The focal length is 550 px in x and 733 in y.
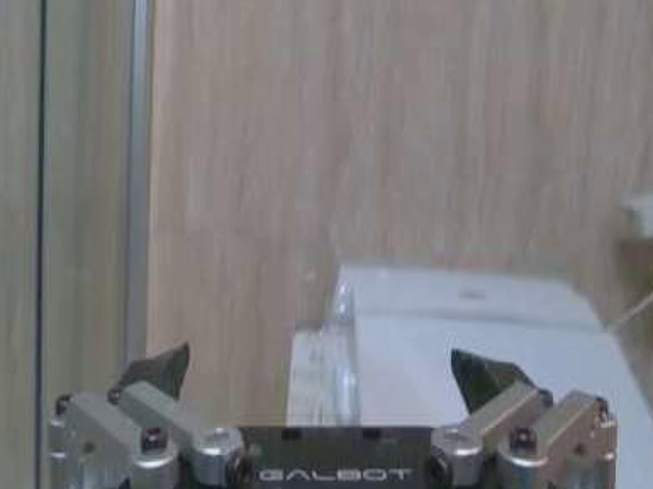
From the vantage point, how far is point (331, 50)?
103.9 cm

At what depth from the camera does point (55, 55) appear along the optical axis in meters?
0.753

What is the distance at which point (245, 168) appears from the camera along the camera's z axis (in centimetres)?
106.5

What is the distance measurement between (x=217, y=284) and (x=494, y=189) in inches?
22.01

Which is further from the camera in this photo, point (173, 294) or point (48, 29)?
point (173, 294)

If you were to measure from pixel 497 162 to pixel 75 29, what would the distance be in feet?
2.559

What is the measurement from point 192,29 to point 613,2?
0.800 meters

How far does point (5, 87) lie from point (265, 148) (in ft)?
1.547

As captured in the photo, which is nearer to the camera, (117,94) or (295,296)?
(117,94)

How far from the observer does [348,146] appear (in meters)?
1.067

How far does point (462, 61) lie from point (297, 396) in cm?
58.6

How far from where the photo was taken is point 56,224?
789 millimetres

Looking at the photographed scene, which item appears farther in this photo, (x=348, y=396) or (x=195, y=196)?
(x=195, y=196)

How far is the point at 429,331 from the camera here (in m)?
0.786

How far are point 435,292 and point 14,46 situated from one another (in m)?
0.653

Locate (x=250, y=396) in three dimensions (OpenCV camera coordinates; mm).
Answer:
(-154, 226, 1121)

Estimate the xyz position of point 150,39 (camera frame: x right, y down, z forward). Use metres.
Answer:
(-0.332, -0.289, 1.010)

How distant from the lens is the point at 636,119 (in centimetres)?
108.3

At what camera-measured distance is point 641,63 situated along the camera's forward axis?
1.068 m

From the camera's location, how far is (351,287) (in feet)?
2.881

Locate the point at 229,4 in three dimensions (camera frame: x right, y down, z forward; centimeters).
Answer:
(-18.3, -34.0, 101.8)

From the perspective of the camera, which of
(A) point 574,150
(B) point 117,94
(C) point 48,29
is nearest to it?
(C) point 48,29

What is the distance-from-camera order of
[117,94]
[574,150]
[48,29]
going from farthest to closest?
1. [574,150]
2. [117,94]
3. [48,29]
